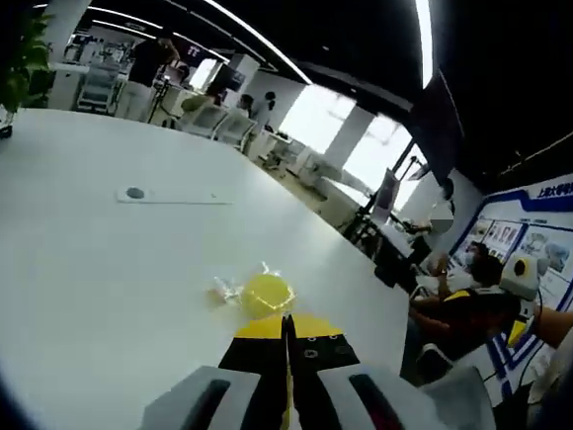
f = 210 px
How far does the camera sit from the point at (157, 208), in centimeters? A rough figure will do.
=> 36 centimeters from the camera.
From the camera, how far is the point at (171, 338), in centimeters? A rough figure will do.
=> About 18 centimeters from the camera.
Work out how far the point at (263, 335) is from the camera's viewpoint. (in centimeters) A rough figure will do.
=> It's roughly 8 centimeters from the lens.
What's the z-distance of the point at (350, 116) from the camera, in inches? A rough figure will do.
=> I'd estimate 186 inches.
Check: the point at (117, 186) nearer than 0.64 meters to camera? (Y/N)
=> Y
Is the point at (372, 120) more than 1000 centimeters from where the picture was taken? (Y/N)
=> N
